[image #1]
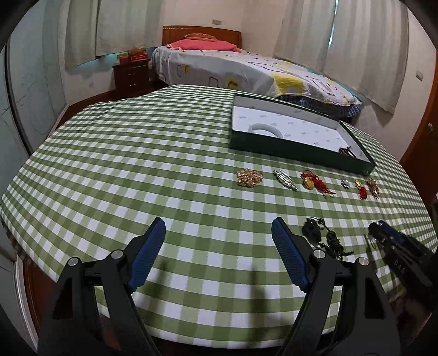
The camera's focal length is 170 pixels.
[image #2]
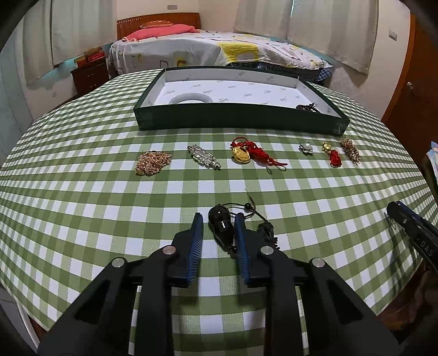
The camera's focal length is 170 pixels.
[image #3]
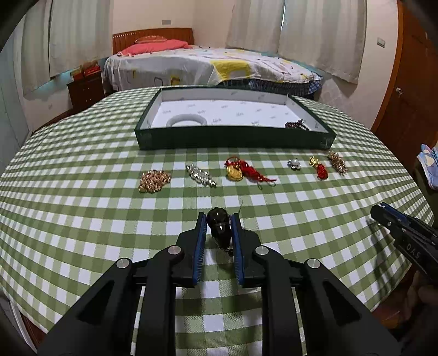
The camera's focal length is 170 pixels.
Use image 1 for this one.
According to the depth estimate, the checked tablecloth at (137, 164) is 0.227 meters from the camera.
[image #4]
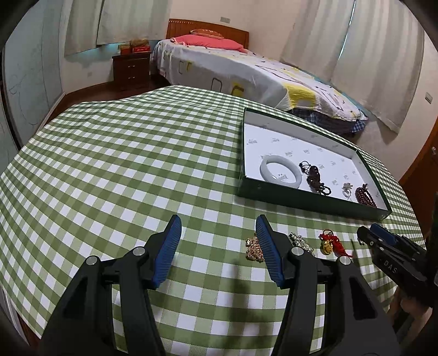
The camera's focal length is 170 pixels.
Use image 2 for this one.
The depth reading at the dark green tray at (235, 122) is 0.210 meters.
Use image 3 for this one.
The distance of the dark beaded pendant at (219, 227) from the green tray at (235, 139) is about 0.148 meters.
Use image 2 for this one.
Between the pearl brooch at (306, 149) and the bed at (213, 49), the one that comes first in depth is the pearl brooch.
